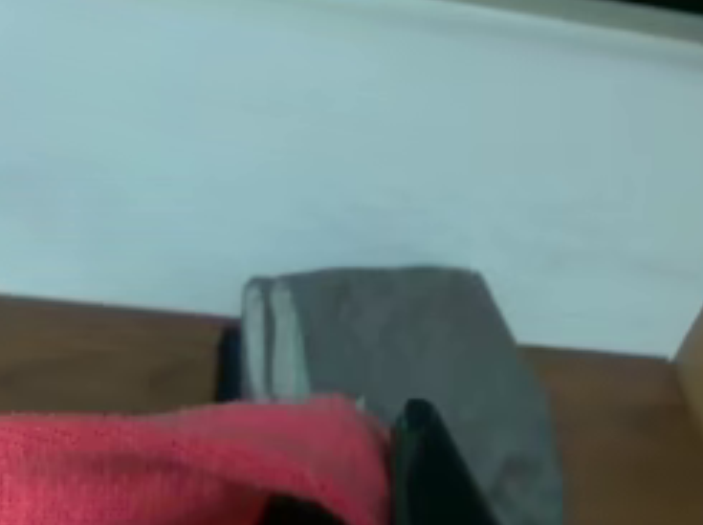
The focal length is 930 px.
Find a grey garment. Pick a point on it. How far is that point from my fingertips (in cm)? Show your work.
Where the fingertips would meet: pixel (368, 478), depth ≈ 9.5 cm
Grey garment: pixel (374, 337), depth ≈ 80.5 cm
Forward = object depth − fingertip depth = 80.5 − 9.5 = 71.0 cm
Right of the fingertips ≈ 0.4 cm
Down from the fingertips ≈ 13.8 cm
Straight-line distance = √(forward² + right² + down²) = √(71.0² + 0.4² + 13.8²) = 72.3 cm
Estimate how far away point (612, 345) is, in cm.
101.2
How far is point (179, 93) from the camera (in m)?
0.80
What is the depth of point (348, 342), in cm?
79.9
